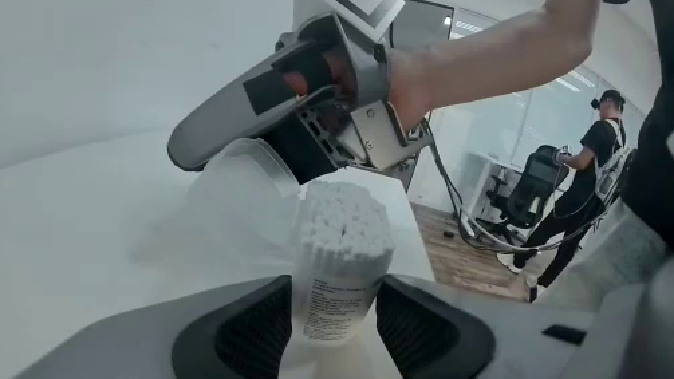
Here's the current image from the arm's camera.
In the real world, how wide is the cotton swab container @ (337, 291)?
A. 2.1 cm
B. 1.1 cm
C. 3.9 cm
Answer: C.
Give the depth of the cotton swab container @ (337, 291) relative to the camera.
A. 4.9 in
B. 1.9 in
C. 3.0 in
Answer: C.
